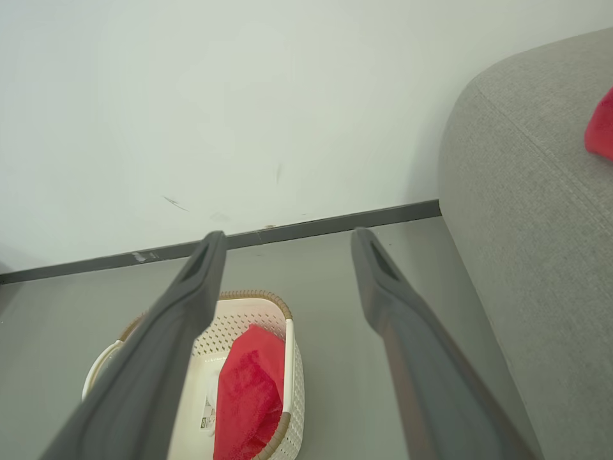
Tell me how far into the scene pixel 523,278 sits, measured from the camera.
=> It's roughly 29.0 centimeters from the lens.
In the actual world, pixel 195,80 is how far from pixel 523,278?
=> They're about 49.4 centimeters apart.
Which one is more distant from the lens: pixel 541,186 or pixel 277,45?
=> Looks like pixel 277,45.
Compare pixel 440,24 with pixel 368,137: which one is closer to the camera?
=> The nearer one is pixel 440,24.
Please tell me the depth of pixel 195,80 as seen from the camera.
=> 48.1 centimeters from the camera.
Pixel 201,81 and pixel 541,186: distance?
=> approx 45.8 centimeters
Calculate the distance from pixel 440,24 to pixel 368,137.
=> I get 18.0 centimeters.
